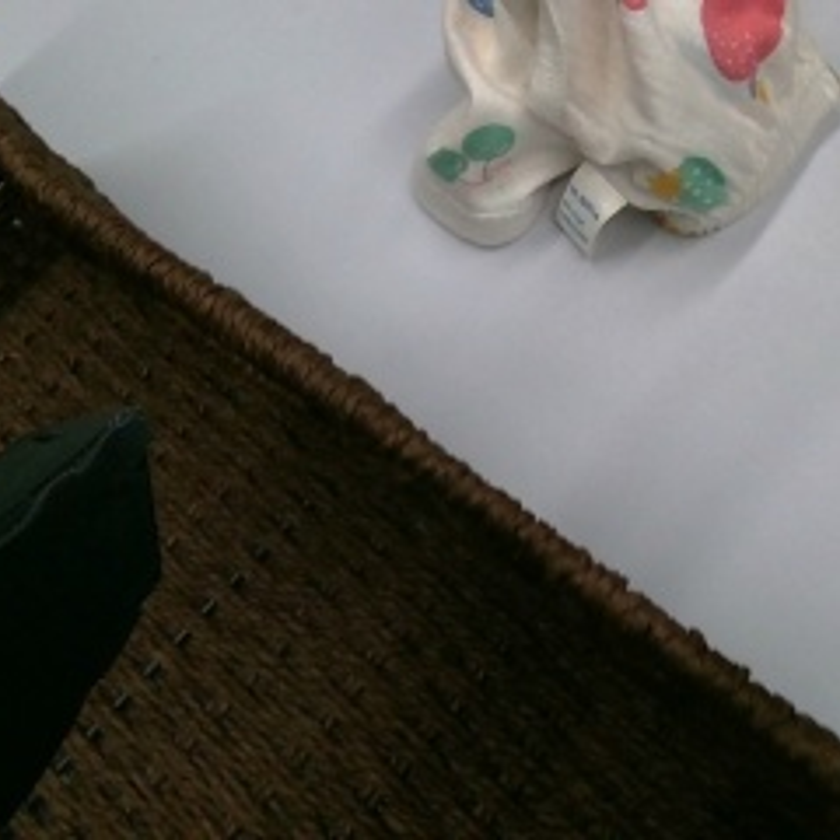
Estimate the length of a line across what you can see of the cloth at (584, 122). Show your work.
Physical size ≈ 13.2 cm
Edge pixels: (442, 122), (820, 122)
Size in pixels = 820 - 442 = 378 px
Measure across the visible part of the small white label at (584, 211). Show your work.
Physical size ≈ 2.1 cm
Edge pixels: (569, 235), (604, 182)
Size in pixels = sqrt((604 - 569)^2 + (235 - 182)^2) = 64 px
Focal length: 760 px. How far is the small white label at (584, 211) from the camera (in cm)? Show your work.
Depth = focal length * physical size / size in pixels = 760 * 2.1 / 64 = 24.9 cm
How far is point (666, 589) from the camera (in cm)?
22.5
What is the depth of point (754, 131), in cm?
24.3
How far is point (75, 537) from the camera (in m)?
0.074
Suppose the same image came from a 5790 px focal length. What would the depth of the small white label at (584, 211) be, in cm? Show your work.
Depth = focal length * physical size / size in pixels = 5790 * 2.1 / 64 = 190.0 cm
